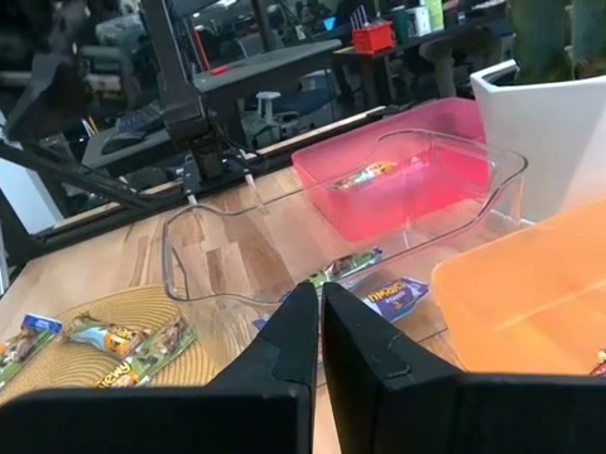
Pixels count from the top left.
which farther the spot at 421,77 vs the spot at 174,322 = spot at 421,77
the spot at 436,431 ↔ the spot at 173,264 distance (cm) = 52.8
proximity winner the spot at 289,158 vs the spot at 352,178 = spot at 352,178
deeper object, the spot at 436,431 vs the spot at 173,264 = spot at 173,264
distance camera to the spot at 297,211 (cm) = 58.0
